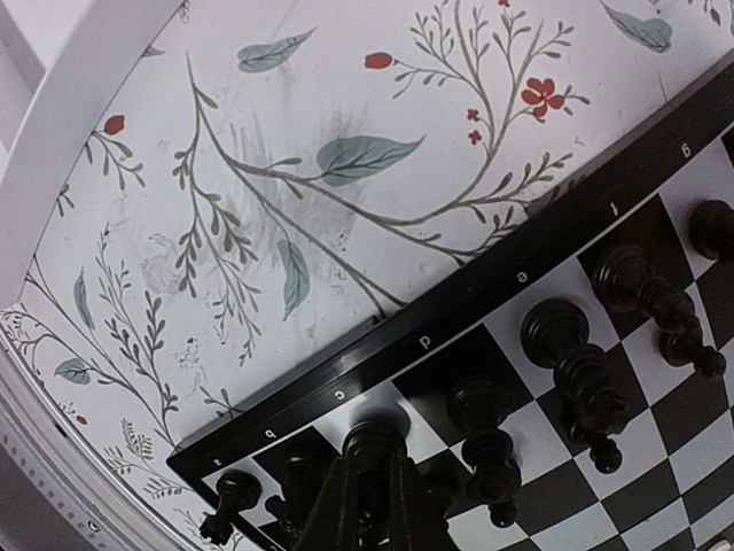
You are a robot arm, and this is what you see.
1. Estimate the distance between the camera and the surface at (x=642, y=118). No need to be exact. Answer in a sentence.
It's roughly 10 centimetres from the lens.
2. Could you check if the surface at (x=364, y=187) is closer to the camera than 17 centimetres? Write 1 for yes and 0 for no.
1
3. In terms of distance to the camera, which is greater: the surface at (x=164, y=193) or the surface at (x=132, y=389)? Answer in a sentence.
The farther one is the surface at (x=132, y=389).
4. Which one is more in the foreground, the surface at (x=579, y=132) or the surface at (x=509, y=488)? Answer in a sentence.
It's the surface at (x=509, y=488).
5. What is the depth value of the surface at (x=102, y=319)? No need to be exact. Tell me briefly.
Depth: 14 centimetres.
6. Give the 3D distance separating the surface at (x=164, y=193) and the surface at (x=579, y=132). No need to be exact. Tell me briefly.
Somewhere around 14 centimetres.
